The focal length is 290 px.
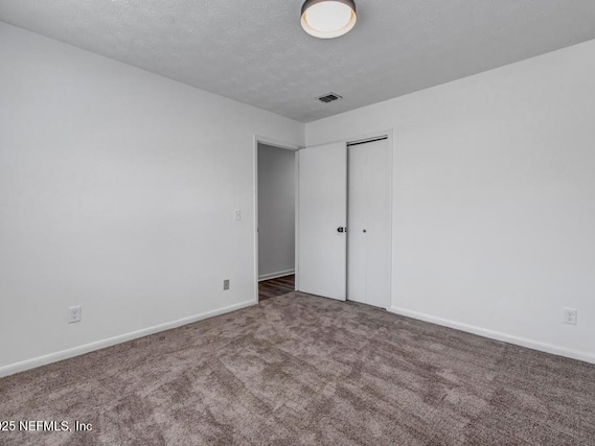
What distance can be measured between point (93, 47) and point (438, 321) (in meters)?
4.05

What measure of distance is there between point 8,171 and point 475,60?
3809 mm

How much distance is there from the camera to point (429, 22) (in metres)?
2.00

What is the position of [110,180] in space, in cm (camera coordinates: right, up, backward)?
(-165, 38, -263)

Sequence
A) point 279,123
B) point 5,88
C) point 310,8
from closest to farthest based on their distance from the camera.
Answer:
point 310,8, point 5,88, point 279,123

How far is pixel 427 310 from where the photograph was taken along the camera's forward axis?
10.2 feet

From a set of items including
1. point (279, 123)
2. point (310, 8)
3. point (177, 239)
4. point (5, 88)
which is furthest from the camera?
point (279, 123)

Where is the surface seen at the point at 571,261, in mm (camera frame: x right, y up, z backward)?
(2224, -315, -2253)

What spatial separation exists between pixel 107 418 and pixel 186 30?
2595mm

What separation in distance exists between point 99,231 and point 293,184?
3.62 metres

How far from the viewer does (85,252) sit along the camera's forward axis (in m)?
2.51

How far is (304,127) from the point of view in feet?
14.5

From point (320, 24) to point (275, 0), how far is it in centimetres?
32

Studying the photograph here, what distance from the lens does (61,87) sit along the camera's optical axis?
239cm

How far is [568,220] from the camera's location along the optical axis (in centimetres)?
226

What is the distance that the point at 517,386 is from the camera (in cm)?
191

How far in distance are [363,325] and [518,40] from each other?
2.83 m

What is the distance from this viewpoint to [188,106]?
313cm

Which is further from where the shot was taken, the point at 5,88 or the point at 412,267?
the point at 412,267

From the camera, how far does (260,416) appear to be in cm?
169

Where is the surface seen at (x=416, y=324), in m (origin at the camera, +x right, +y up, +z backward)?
(1.27, -1.08, -3.03)

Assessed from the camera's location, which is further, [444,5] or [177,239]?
[177,239]
